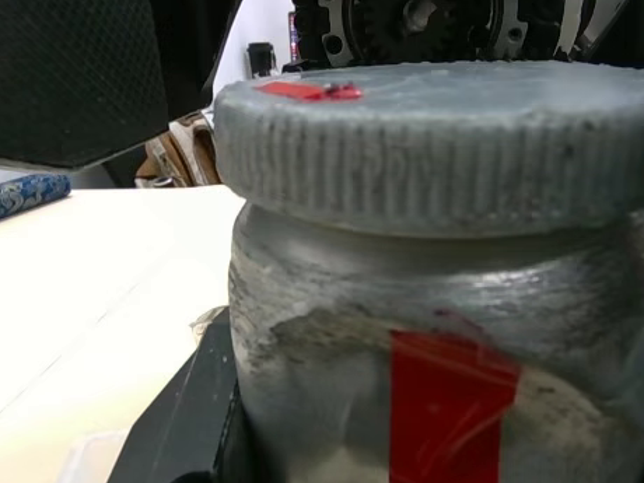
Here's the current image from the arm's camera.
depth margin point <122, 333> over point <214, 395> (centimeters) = 38
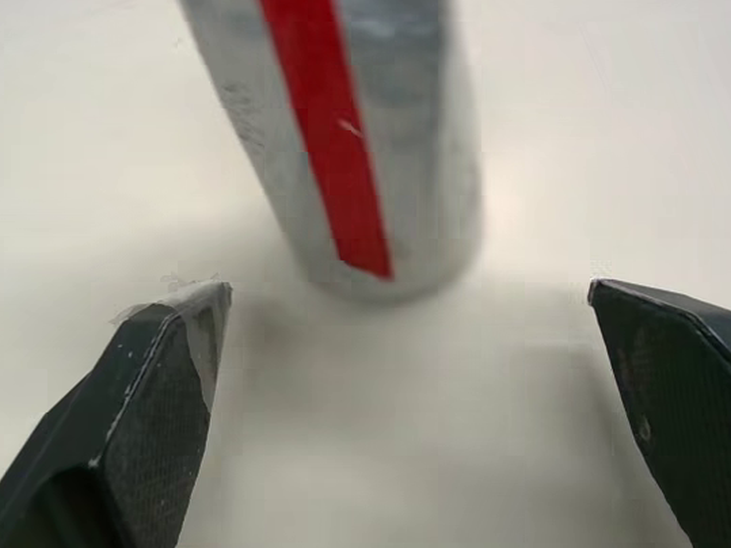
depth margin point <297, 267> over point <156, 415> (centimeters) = 5
